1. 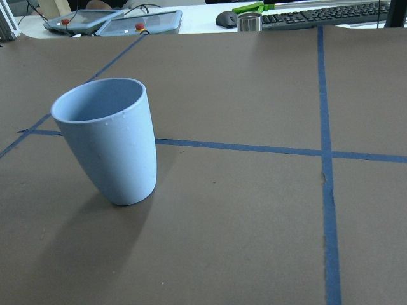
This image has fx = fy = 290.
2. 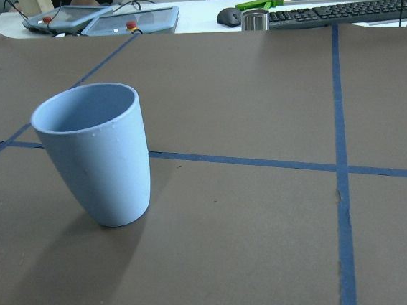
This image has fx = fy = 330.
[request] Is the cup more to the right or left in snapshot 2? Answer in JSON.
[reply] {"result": "left"}
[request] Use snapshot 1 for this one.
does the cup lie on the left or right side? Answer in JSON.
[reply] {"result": "left"}
